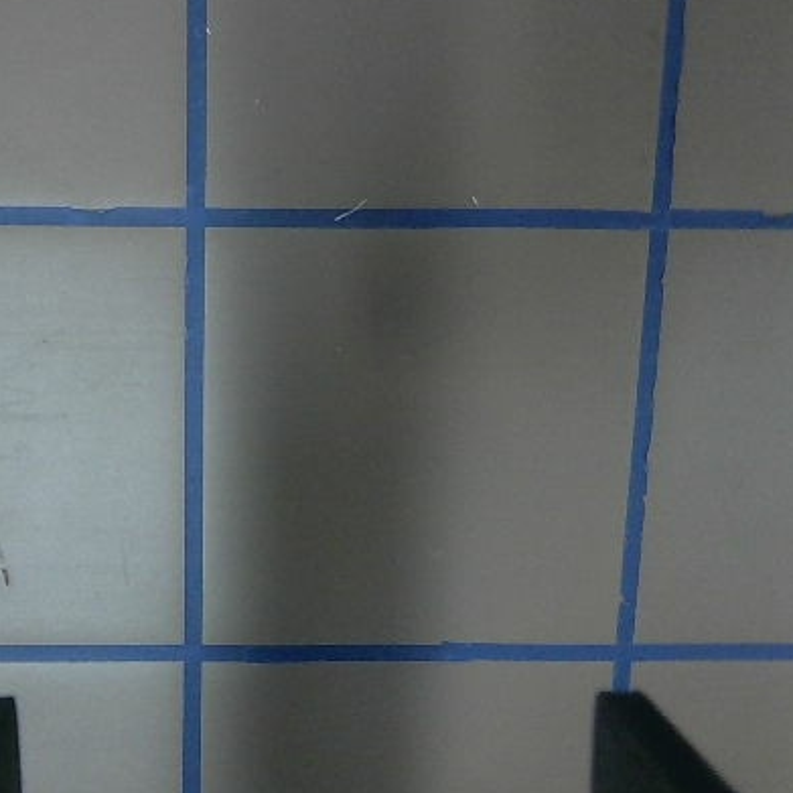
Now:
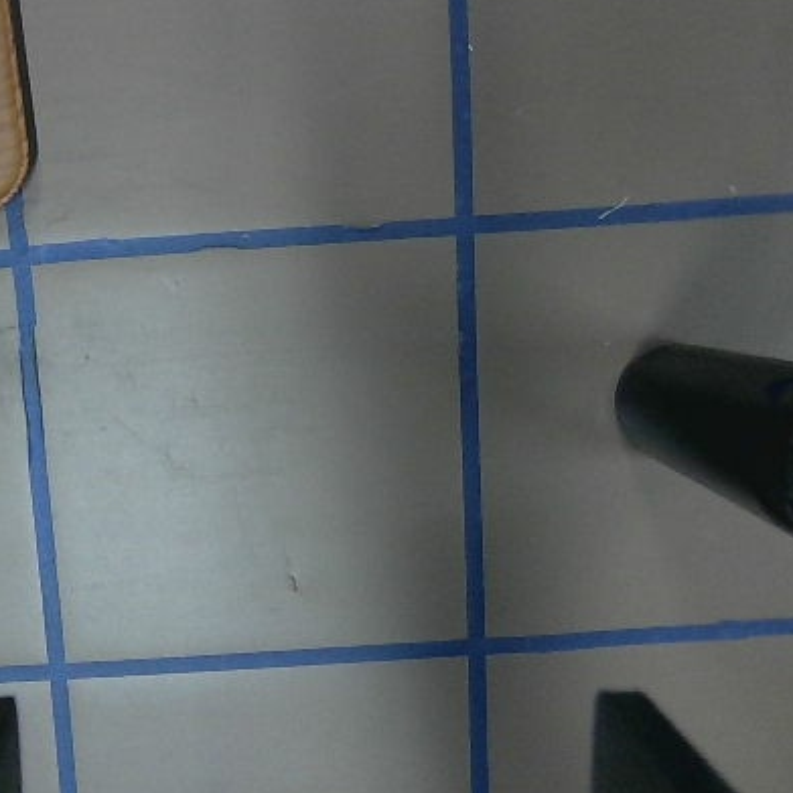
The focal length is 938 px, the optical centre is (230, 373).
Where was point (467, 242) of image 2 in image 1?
[197, 234]
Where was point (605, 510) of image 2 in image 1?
[330, 521]
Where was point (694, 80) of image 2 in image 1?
[439, 82]
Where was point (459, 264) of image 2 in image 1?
[188, 257]
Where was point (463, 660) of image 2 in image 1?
[178, 665]
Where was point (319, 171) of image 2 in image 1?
[45, 148]
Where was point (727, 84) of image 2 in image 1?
[473, 89]
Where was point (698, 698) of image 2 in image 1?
[418, 718]
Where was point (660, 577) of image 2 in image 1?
[383, 592]
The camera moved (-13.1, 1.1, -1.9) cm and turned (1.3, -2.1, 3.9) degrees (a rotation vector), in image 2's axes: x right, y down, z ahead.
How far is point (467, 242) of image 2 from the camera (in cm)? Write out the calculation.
Same point in image 1: (197, 234)
Lens distortion: small
With the camera's turn undone = (197, 234) rotated by (-1.3, 2.1, -3.9) degrees = (223, 257)
Disparity in x = 223 - 467 = -244 px
Pixels from centre = 223 - 230 = -7 px
Depth = (focal length * move right - pixels from centre * move ahead) / disparity = (938 * (-13.1) - (-7) * (-1.9)) / (-244) = (-12287.8 - 13.3) / (-244) = -12301.1 / (-244) = 50.4 cm
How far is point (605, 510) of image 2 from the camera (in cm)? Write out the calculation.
Same point in image 1: (330, 521)
Lens distortion: small
With the camera's turn undone = (330, 521) rotated by (-1.3, 2.1, -3.9) degrees = (376, 535)
Disparity in x = 376 - 605 = -229 px
Pixels from centre = 376 - 230 = 146 px
Depth = (focal length * move right - pixels from centre * move ahead) / disparity = (938 * (-13.1) - 146 * (-1.9)) / (-229) = (-12287.8 - (-277.4)) / (-229) = -12010.4 / (-229) = 52.4 cm
